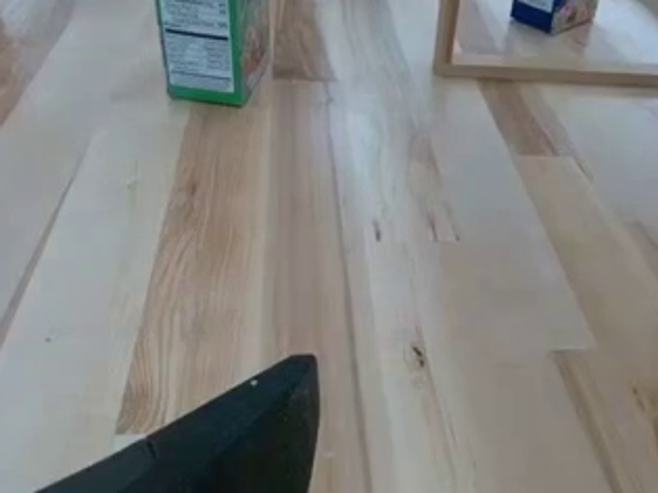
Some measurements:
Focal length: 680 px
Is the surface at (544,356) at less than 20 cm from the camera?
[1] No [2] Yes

1

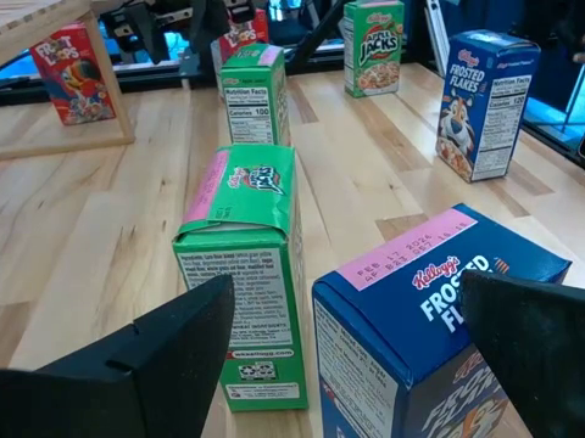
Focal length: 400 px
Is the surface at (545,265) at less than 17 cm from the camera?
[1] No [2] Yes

2

